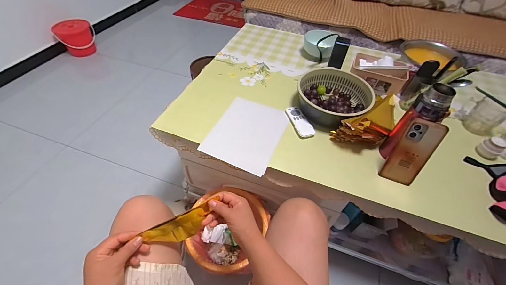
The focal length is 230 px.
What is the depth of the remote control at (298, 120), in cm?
68.7
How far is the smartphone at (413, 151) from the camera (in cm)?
52.8
